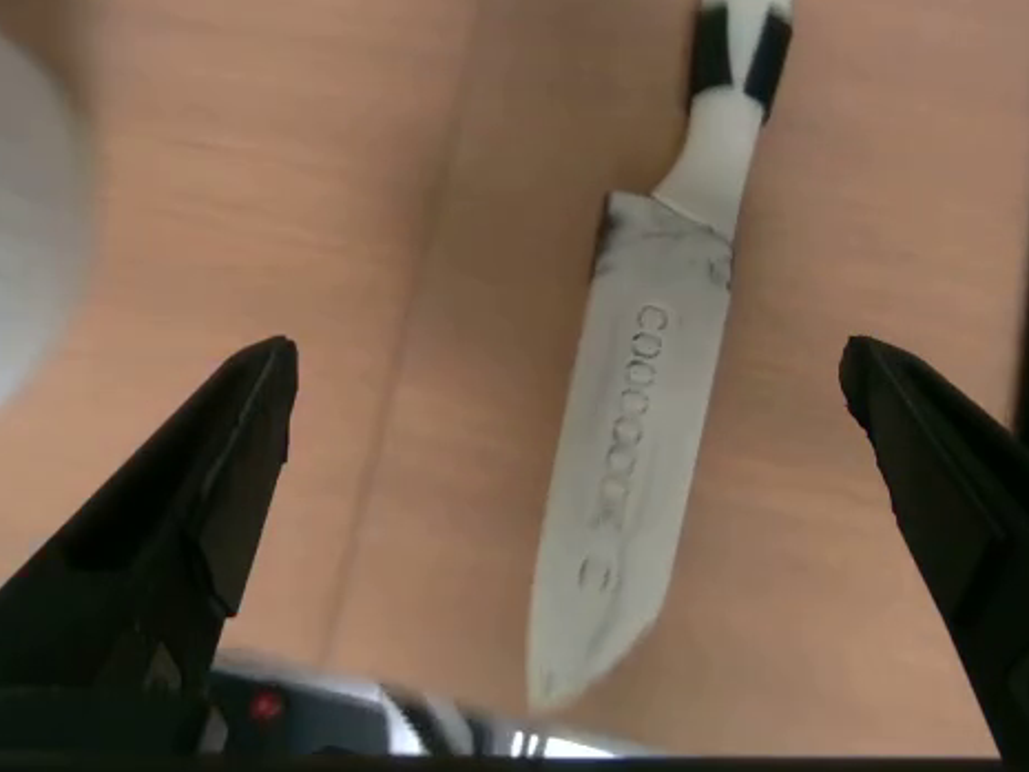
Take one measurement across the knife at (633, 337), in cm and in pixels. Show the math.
True span ≈ 4.6 cm
Endpoints: (583, 327), (717, 354)
Apparent span = √((717 − 583)² + (354 − 327)²) = 137 px
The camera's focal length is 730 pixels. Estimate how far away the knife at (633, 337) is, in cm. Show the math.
Depth = focal length × true span ÷ apparent span = 730 × 4.6 ÷ 137 = 24.5 cm
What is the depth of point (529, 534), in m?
0.249
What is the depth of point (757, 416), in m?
0.253
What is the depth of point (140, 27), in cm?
28.6
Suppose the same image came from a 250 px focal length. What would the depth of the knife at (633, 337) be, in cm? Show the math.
Depth = focal length × true span ÷ apparent span = 250 × 4.6 ÷ 137 = 8.4 cm
